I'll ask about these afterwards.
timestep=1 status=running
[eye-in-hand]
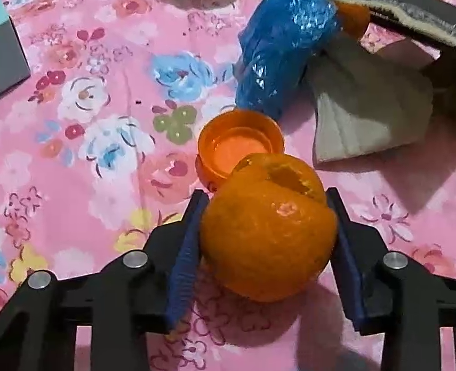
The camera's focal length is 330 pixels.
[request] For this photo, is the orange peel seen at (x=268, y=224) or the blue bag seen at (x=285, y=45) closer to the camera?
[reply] The orange peel.
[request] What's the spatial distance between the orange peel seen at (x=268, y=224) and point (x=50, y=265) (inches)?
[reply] 4.0 inches.
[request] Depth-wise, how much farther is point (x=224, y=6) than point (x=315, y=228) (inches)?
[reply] 5.4 inches.
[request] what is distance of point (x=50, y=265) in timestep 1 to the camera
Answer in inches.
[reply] 5.0 inches.
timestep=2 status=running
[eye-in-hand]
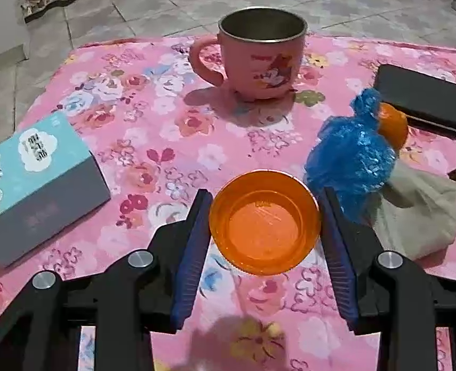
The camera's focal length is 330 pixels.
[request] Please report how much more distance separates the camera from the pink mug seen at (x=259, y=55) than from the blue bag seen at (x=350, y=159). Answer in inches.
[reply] 2.6 inches.
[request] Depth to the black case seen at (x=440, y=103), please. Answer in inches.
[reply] 10.6 inches.
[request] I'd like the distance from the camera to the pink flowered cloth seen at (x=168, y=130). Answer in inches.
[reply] 11.1 inches.
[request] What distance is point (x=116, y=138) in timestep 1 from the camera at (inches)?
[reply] 6.4 inches.
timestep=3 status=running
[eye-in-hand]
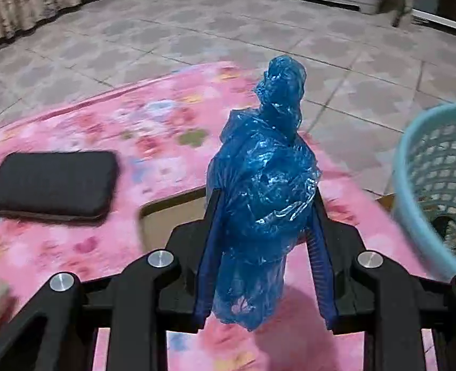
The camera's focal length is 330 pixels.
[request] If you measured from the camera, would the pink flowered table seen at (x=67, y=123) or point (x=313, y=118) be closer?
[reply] The pink flowered table seen at (x=67, y=123).
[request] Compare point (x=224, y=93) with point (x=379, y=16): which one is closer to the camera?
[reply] Point (x=224, y=93).
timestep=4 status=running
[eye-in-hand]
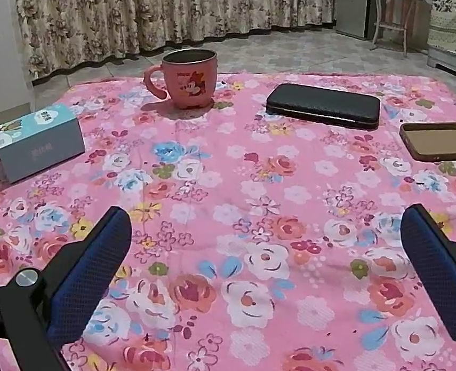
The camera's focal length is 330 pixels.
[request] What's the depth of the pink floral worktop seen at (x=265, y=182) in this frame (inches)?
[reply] 12.4 inches.
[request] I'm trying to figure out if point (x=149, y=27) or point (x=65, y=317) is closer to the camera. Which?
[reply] Point (x=65, y=317).
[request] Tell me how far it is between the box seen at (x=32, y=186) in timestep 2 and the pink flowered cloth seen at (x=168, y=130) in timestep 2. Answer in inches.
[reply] 5.2 inches.
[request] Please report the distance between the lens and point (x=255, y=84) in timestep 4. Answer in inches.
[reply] 19.8 inches.
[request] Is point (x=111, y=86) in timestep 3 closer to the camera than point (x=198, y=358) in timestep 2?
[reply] No.
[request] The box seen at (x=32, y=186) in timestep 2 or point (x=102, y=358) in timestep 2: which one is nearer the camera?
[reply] Point (x=102, y=358) in timestep 2.
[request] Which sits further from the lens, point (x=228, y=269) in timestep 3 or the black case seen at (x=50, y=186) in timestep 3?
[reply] The black case seen at (x=50, y=186) in timestep 3.
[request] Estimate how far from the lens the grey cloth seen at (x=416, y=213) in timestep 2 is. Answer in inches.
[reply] 7.6 inches.
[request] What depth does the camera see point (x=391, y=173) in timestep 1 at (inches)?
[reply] 6.1 inches.
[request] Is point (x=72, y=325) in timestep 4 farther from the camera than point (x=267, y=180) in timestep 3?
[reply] No.
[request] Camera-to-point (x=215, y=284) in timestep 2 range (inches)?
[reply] 7.7 inches.
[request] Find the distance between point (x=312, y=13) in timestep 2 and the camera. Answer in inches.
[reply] 57.8 inches.
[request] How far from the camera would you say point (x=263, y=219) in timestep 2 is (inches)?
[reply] 4.6 inches.
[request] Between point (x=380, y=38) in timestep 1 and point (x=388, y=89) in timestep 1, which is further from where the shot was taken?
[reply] Point (x=380, y=38) in timestep 1.
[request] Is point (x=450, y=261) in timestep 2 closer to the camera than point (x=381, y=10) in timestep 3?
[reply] Yes.
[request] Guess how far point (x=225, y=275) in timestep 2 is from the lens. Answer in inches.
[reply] 7.9 inches.
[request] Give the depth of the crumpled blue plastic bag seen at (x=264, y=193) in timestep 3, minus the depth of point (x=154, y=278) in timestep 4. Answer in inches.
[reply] -5.1 inches.
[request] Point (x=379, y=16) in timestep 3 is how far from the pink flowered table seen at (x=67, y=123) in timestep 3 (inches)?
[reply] 76.1 inches.
